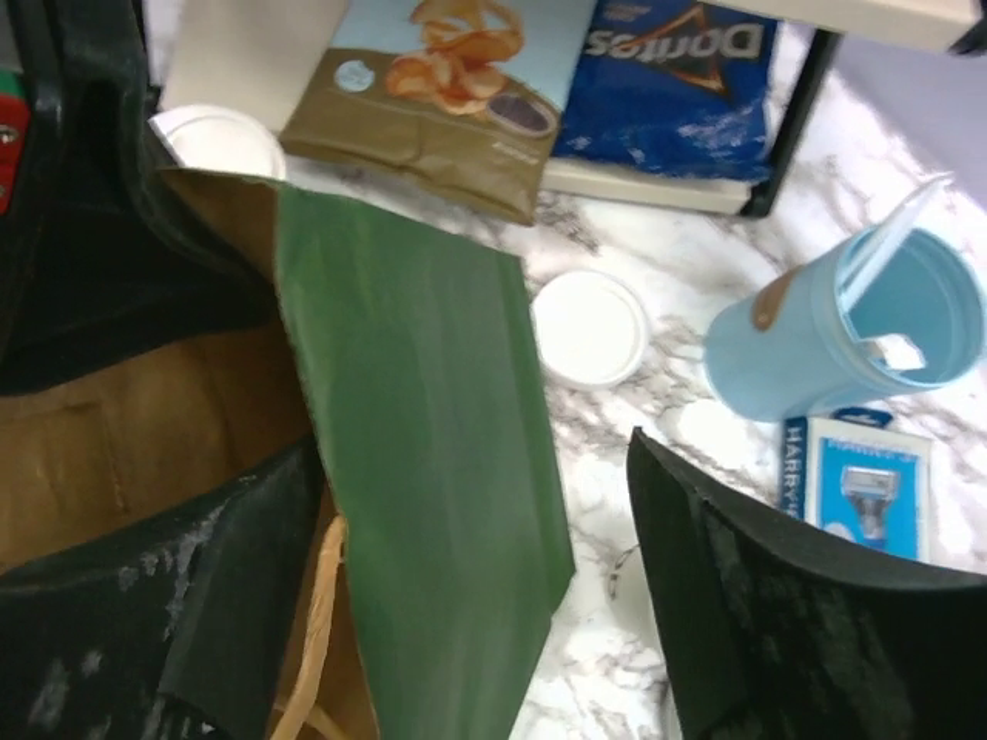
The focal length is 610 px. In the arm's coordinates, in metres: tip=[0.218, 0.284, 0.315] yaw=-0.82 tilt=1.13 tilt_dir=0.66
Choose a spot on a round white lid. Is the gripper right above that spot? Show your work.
Round white lid: at (591, 324)
Spot straight below the gripper: (417, 503)
Gap right in the image ≈ 0.129 m
Gap up in the image ≈ 0.133 m
Image right, in the arm's axes = (cos(yaw), sin(yaw)) = (cos(-0.82), sin(-0.82)) = (0.682, -0.731)
Image up, in the arm's axes = (-sin(yaw), cos(yaw)) = (0.731, 0.682)
Move = gap right × image right + gap up × image up = 0.129 × (0.682, -0.731) + 0.133 × (0.731, 0.682) = (0.185, -0.004) m
Goal = tip + move = (0.218, 0.284) + (0.185, -0.004) = (0.403, 0.280) m
Length of the move = √(0.185² + (-0.004)²) = 0.185 m
Lined up (within 0.02 m)? 0.185 ≥ 0.02, so no
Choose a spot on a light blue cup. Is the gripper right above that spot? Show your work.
Light blue cup: at (807, 366)
Spot straight below the gripper: (417, 503)
Gap right in the image ≈ 0.244 m
Gap up in the image ≈ 0.080 m
Image right, in the arm's axes = (cos(yaw), sin(yaw)) = (cos(-0.82), sin(-0.82)) = (0.682, -0.731)
Image up, in the arm's axes = (-sin(yaw), cos(yaw)) = (0.731, 0.682)
Move = gap right × image right + gap up × image up = 0.244 × (0.682, -0.731) + 0.080 × (0.731, 0.682) = (0.225, -0.124) m
Goal = tip + move = (0.218, 0.284) + (0.225, -0.124) = (0.443, 0.160) m
Length of the move = √(0.225² + (-0.124)²) = 0.257 m
Lined up (within 0.02 m)? 0.257 ≥ 0.02, so no
